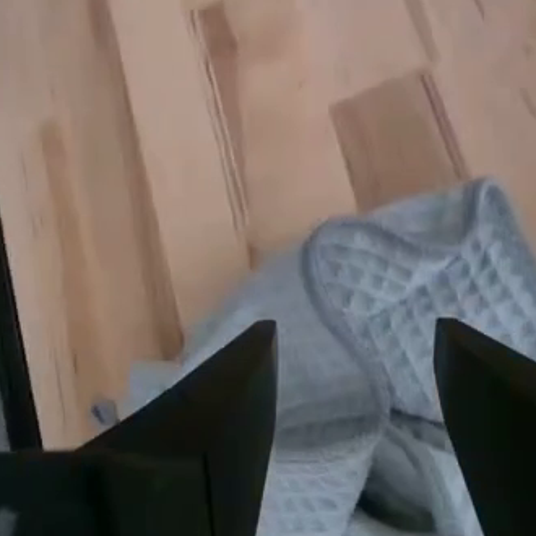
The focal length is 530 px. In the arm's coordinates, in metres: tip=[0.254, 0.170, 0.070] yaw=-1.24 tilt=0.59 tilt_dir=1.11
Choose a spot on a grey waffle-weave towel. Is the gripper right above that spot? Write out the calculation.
Grey waffle-weave towel: pixel (402, 267)
Going straight down, the gripper lands at: (438, 317)
Error right in the image ≈ -0.009 m
Error up in the image ≈ 0.017 m
Image right, in the arm's axes = (cos(yaw), sin(yaw)) = (cos(-1.24), sin(-1.24)) = (0.325, -0.946)
Image up, in the arm's axes = (-sin(yaw), cos(yaw)) = (0.946, 0.325)
Move = error right × image right + error up × image up = -0.009 × (0.325, -0.946) + 0.017 × (0.946, 0.325) = (0.013, 0.014) m
Target = tip + move = (0.254, 0.170) + (0.013, 0.014) = (0.267, 0.184) m
Length of the move = √(0.013² + 0.014²) = 0.019 m
Lined up (within 0.02 m)? 0.019 < 0.02, so yes
